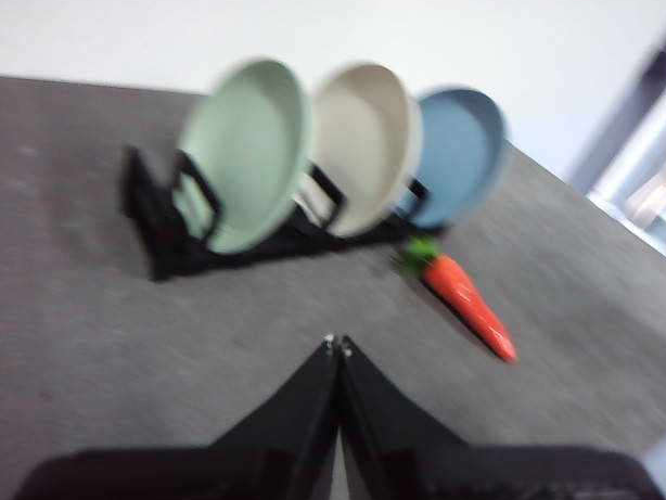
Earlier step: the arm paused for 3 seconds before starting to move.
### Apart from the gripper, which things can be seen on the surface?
Three plates, a black rack and a carrot

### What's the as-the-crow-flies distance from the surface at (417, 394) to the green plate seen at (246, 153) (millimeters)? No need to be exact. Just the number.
300

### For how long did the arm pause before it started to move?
The arm paused for 3 seconds.

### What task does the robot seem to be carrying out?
It seems to be moving in to pick up the carrot near the dish rack.

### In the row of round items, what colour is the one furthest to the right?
Blue

